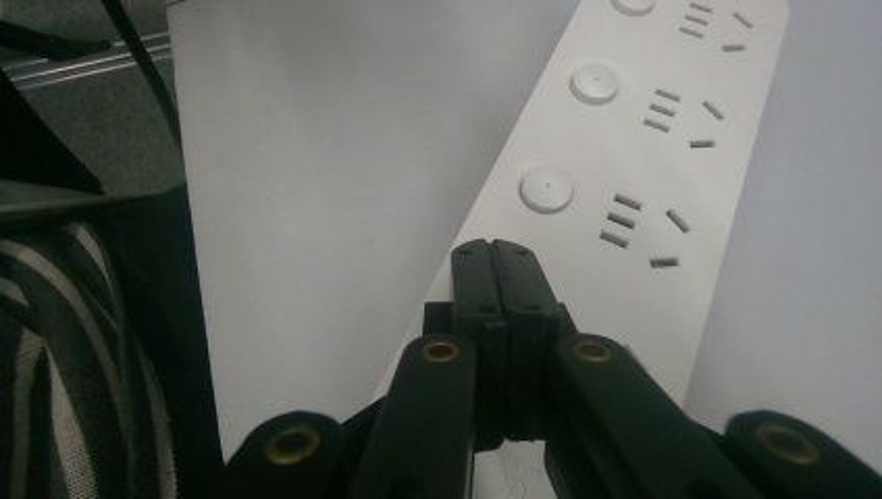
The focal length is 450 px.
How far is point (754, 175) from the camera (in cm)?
16.9
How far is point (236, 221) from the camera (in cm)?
16.1
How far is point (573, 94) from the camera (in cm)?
14.4
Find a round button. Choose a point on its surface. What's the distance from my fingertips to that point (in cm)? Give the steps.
Where the fingertips would meet: at (476, 275), depth ~ 11.2 cm
Round button: at (546, 190), depth ~ 12.8 cm
Forward = object depth - fingertip depth = 12.8 - 11.2 = 1.6 cm
Right of the fingertips ~ 2.1 cm
Down from the fingertips ~ -2.3 cm
Straight-line distance = sqrt(forward**2 + right**2 + down**2) = sqrt(1.6**2 + 2.1**2 + (-2.3)**2) = 3.5 cm
